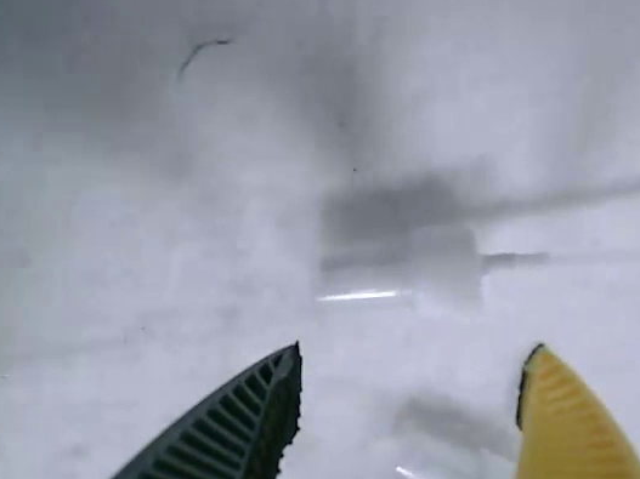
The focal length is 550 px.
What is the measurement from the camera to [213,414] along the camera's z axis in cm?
10.0

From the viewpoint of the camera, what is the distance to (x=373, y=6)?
0.412 feet

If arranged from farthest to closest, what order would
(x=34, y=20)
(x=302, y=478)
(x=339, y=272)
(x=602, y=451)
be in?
(x=302, y=478) > (x=339, y=272) > (x=34, y=20) > (x=602, y=451)

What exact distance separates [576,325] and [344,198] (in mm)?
80

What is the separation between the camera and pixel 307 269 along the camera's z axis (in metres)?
0.16

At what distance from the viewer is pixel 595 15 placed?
0.12 metres

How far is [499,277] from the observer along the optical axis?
15.5cm

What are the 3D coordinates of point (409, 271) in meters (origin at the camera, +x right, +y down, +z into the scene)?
(0.026, 0.009, 0.156)

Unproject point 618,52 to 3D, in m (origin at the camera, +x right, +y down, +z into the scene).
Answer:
(0.070, -0.044, 0.128)

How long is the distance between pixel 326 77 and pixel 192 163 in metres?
0.04

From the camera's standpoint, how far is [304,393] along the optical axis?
178 mm

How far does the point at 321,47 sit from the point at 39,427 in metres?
0.16

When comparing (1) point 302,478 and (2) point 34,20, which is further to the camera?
(1) point 302,478

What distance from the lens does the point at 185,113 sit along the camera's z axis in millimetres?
139

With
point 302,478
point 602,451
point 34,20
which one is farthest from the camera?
point 302,478

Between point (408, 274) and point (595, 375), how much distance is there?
70mm

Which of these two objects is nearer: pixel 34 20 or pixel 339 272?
pixel 34 20

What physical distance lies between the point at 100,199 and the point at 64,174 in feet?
0.04

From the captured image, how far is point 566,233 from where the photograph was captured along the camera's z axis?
0.15 meters

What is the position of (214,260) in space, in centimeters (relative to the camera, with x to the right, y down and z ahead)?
(-3.0, 0.6, 15.8)

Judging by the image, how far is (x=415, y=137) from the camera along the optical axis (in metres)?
0.14

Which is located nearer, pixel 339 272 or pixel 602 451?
pixel 602 451
